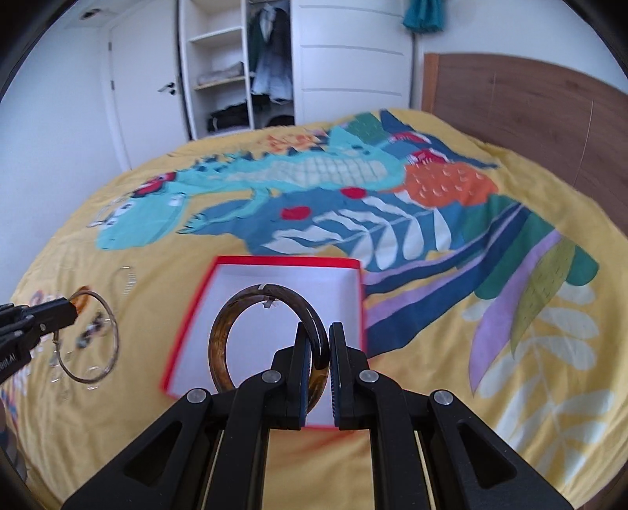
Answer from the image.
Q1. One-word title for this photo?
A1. Bangle

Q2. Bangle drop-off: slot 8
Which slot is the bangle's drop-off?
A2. The bangle's drop-off is slot 8.

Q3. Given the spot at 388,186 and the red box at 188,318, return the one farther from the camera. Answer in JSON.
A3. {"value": "spot at 388,186"}

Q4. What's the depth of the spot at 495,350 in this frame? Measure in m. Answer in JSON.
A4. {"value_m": 0.227}

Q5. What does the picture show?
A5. A black gripper holds a brown bangle over a white box with red edges on a bed with a colourful yellow cover, while another gripper at the left holds a thin ring.

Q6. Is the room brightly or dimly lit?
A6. The room is fairly brightly lit.

